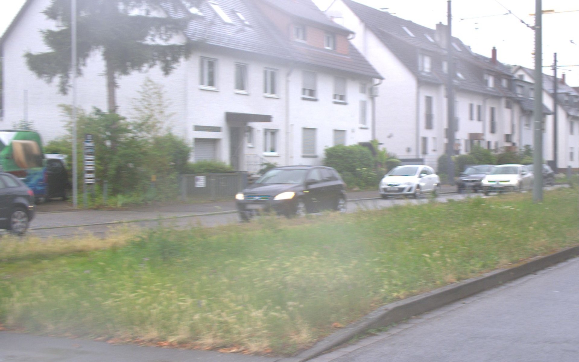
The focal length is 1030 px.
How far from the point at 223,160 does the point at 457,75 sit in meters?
26.0

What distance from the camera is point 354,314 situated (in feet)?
29.1

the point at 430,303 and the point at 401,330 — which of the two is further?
the point at 430,303

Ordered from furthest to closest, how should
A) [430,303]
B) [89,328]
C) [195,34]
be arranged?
1. [195,34]
2. [430,303]
3. [89,328]

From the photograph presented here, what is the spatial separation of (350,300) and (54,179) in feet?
83.1

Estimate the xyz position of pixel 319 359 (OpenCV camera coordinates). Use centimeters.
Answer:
(24, 134, 770)

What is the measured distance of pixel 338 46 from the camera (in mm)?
57366

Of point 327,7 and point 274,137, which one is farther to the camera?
point 327,7

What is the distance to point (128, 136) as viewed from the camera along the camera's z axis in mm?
37322

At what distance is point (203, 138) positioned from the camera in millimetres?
43703

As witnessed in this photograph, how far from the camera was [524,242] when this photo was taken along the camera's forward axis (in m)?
14.7

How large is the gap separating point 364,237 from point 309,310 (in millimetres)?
6923

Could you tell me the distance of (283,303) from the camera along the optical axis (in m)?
8.95

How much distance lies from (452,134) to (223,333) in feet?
211

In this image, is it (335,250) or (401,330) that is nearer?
(401,330)

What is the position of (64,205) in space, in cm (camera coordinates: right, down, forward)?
(-735, 93, 3410)

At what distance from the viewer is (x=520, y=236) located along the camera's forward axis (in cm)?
1554

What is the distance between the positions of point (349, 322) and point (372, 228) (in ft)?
26.9

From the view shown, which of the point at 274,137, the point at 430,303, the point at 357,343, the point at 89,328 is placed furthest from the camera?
the point at 274,137

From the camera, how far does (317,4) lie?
61.1 m

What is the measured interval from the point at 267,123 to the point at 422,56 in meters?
23.6

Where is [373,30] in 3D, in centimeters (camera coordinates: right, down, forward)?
(576, -975, 6918)

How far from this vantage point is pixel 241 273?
10.3 meters
